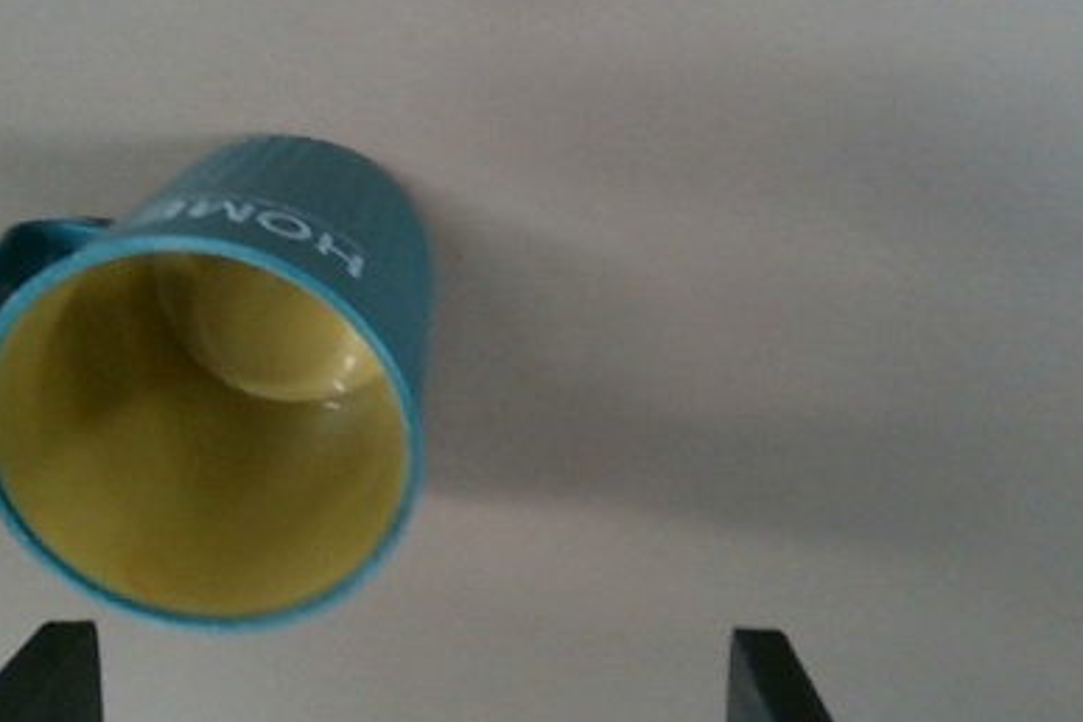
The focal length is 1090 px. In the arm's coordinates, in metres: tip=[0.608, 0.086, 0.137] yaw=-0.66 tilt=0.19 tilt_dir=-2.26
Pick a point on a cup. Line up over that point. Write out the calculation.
Cup: at (183, 381)
Where the gripper would land: (453, 329)
Offset right in the image ≈ -0.070 m
Offset up in the image ≈ -0.009 m
Image right, in the arm's axes = (cos(yaw), sin(yaw)) = (cos(-0.66), sin(-0.66)) = (0.790, -0.613)
Image up, in the arm's axes = (-sin(yaw), cos(yaw)) = (0.613, 0.790)
Move = offset right × image right + offset up × image up = -0.070 × (0.790, -0.613) + (-0.009) × (0.613, 0.790) = (-0.061, 0.036) m
New position = tip + move = (0.608, 0.086) + (-0.061, 0.036) = (0.547, 0.122) m
Length of the move = √((-0.061)² + 0.036²) = 0.071 m
Lined up to begin with (within 0.02 m)? 0.071 ≥ 0.02, so no
